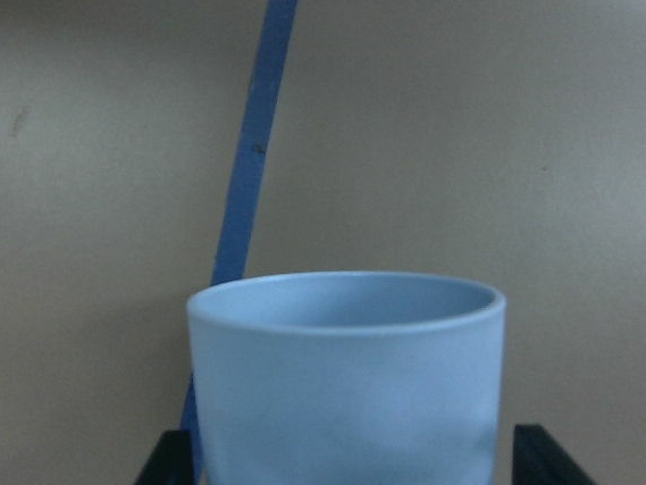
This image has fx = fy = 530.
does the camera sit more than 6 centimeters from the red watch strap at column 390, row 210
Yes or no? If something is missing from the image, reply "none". none
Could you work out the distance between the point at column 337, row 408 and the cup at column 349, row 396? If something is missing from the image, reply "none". That's roughly 0.3 centimeters.
